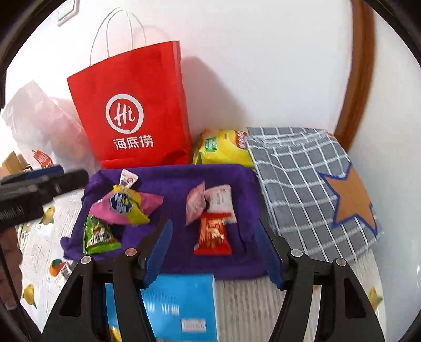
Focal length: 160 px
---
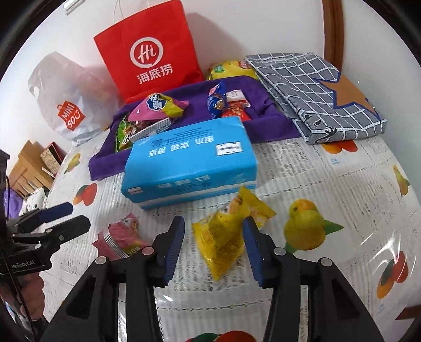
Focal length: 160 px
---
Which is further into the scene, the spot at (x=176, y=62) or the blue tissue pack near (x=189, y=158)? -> The spot at (x=176, y=62).
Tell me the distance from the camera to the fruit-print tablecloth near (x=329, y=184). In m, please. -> 0.179 meters.
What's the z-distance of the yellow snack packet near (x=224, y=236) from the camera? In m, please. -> 0.138 meters.
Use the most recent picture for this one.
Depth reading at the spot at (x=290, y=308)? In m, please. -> 0.038 meters.
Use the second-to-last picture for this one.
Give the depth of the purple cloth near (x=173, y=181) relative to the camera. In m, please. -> 0.328 meters.
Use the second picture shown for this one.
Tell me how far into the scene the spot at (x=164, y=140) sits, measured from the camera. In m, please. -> 0.189 meters.
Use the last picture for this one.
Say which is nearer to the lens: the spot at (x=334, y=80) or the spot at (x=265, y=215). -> The spot at (x=265, y=215).
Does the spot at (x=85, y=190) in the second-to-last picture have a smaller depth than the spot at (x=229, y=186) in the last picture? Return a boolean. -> False
